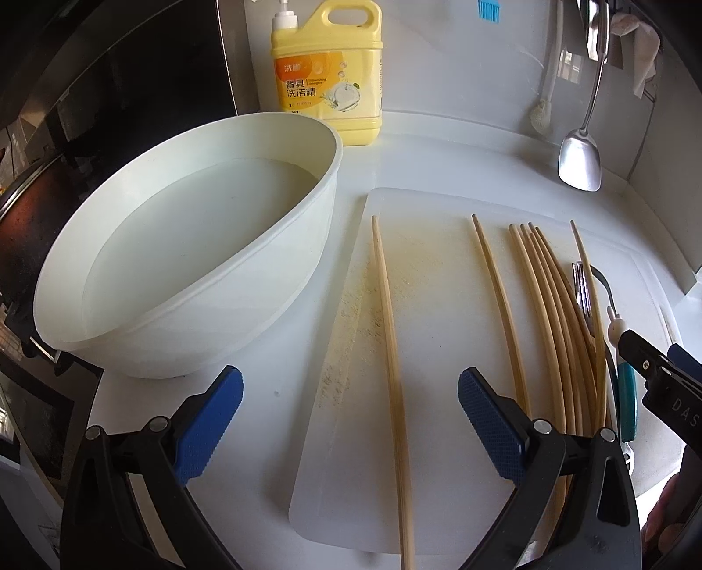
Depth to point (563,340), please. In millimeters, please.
130 mm.
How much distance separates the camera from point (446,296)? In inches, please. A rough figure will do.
6 in.
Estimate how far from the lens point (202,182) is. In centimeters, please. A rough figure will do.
25 cm.
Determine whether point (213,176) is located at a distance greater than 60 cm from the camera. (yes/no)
No.
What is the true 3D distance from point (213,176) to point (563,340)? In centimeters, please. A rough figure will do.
35 cm.
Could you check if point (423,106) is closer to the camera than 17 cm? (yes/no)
No.
